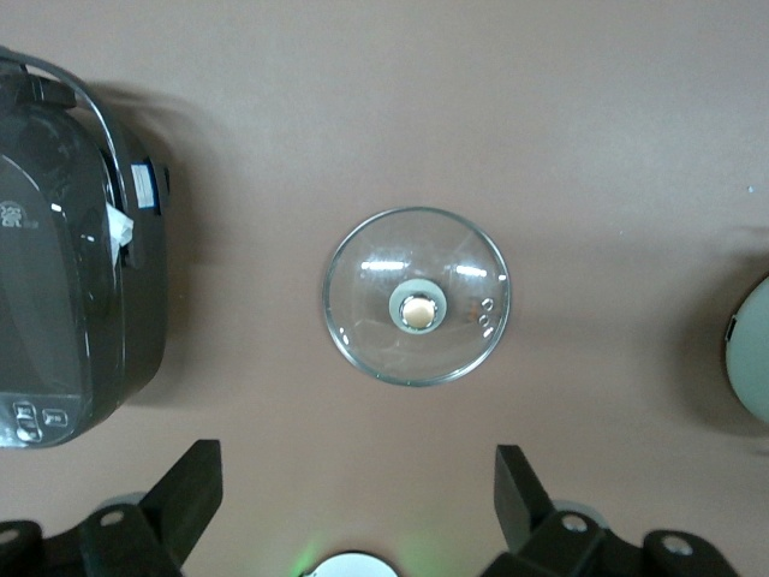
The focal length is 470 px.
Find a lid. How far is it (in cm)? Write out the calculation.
Position in the image: (417, 283)
Edge pixels: (323, 296), (510, 296)
Apparent size = 510 - 323 = 187 px
Physical size: about 24.1 cm
Distance = focal length * physical size / apparent size = 470 * 24.1 / 187 = 60.6 cm
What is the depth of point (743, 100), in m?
0.539
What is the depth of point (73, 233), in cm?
41.7
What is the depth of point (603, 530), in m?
0.102
